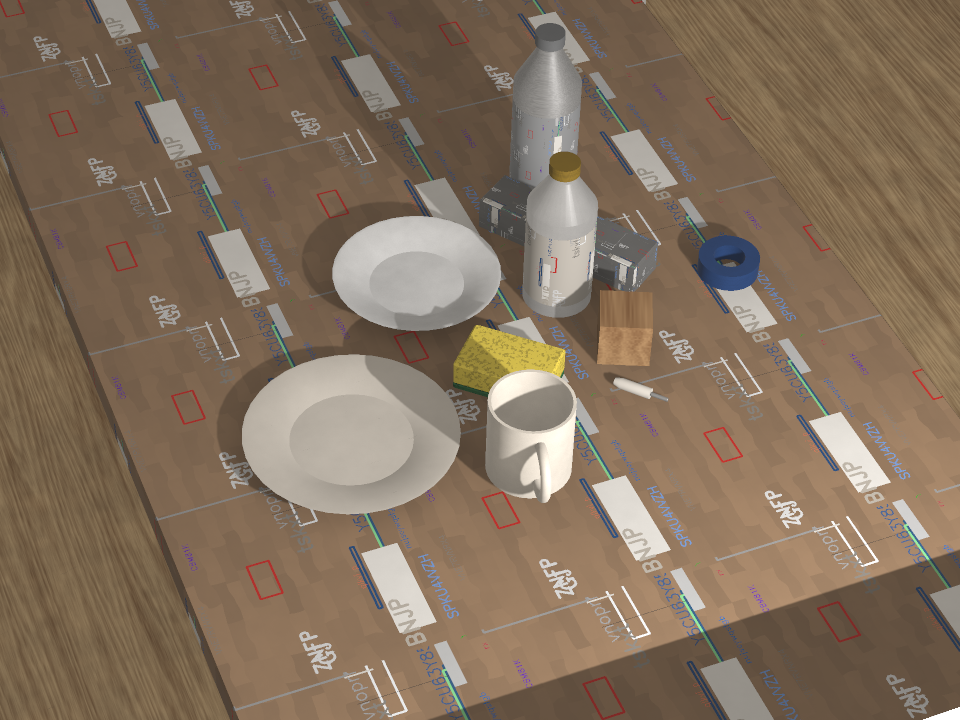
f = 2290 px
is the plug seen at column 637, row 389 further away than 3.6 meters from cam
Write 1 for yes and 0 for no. 0
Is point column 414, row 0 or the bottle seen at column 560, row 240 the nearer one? Should be the bottle seen at column 560, row 240.
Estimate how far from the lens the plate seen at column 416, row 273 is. That's 2.3 meters.
